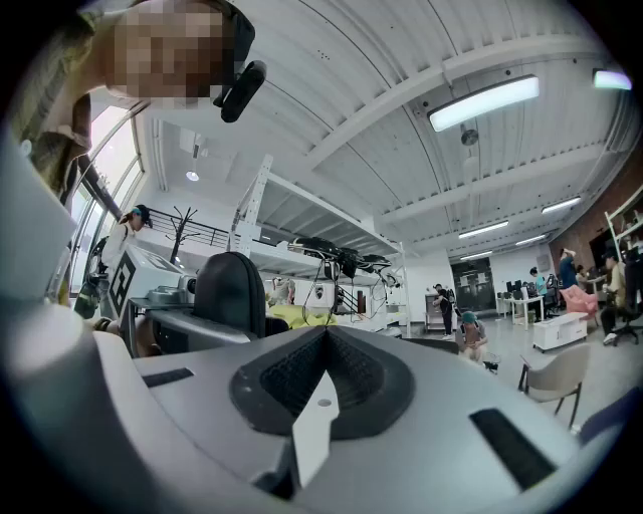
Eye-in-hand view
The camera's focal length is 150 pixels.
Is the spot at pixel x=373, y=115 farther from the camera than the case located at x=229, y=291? Yes
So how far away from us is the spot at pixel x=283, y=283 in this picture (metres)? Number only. 3.28
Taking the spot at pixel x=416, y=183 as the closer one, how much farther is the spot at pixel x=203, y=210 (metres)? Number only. 2.14
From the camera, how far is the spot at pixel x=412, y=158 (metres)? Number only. 1.70
